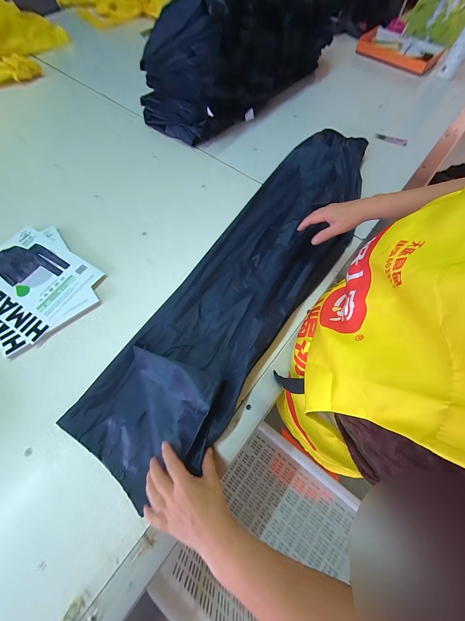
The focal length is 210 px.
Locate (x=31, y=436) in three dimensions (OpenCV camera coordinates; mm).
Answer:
(-378, 236, 391)

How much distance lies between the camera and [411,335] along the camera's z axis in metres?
0.175

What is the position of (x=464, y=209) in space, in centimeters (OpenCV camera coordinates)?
(20.6, -8.9, 18.4)

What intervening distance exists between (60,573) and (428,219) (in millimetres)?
692

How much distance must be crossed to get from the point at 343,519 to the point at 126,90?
2054mm

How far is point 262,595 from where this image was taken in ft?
0.746

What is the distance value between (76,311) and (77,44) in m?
1.335

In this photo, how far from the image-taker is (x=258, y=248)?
53.8 cm

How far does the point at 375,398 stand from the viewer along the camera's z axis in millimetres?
177

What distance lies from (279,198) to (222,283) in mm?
319

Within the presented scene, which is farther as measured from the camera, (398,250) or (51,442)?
(51,442)

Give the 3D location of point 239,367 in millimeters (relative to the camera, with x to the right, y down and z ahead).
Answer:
(13, 108, 397)

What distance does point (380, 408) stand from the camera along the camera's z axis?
0.173 meters

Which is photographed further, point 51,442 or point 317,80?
point 317,80

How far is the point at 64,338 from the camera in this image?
0.454 meters

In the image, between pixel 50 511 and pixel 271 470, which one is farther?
pixel 271 470

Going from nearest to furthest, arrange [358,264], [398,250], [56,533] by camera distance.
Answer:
1. [398,250]
2. [358,264]
3. [56,533]

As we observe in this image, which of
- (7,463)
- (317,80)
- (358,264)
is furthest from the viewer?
(317,80)

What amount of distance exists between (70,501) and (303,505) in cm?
105.0

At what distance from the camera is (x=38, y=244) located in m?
0.533

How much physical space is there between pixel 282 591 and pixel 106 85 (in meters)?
1.500

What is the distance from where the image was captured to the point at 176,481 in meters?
0.303

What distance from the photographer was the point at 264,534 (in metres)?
0.924
